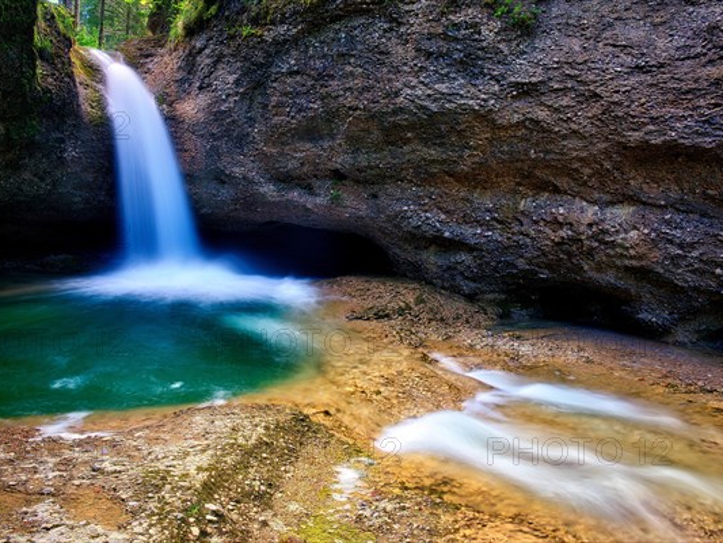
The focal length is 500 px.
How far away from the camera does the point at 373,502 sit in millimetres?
3228

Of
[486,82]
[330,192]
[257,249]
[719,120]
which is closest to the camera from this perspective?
[719,120]

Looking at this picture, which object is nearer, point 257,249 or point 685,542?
point 685,542

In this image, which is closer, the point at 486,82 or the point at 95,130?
the point at 486,82

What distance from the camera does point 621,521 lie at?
3.08 metres

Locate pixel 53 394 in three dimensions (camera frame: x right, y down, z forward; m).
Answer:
(-3.09, 1.23, 4.97)

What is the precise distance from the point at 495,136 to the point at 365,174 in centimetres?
226

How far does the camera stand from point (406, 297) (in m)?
8.12

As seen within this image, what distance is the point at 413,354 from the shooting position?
619 centimetres

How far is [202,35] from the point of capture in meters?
9.69

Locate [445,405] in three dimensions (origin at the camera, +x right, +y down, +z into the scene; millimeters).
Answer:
(821, 1307, 4937)

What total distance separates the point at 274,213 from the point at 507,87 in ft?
15.8

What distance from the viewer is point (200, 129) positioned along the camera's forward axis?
9.64 metres

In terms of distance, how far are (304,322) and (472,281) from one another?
2.88 m

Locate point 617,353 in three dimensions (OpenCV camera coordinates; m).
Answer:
(3.30, 1.06, 6.56)

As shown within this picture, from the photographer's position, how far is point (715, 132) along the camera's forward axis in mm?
6060

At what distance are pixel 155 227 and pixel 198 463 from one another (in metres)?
8.21

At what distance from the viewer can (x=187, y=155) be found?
988cm

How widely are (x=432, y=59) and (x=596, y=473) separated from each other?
6123 mm

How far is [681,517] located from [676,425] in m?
1.62

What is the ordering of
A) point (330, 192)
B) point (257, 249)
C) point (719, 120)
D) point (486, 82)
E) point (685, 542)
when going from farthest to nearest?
point (257, 249) > point (330, 192) > point (486, 82) > point (719, 120) > point (685, 542)

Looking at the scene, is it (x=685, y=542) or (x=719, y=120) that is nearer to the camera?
(x=685, y=542)

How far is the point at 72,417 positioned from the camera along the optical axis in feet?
14.7
